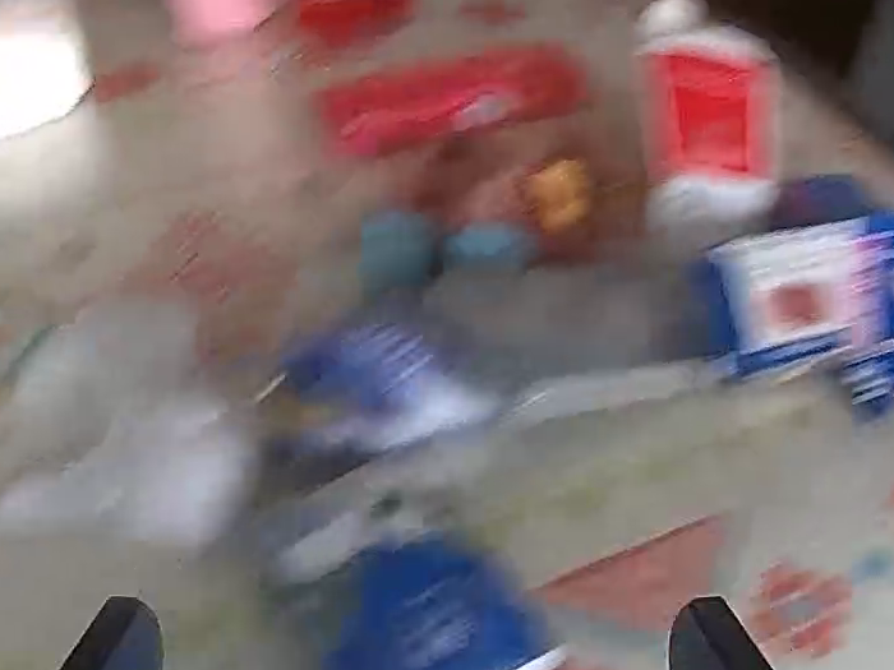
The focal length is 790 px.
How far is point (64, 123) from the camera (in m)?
0.411
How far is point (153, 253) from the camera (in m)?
0.330
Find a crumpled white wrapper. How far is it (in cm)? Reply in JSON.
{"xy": [156, 469], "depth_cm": 21.9}
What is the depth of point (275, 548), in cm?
21.0
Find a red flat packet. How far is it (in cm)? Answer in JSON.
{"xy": [450, 98], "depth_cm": 36.7}
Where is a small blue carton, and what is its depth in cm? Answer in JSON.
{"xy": [437, 634], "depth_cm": 19.1}
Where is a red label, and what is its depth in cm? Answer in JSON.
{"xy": [705, 111], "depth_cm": 28.8}
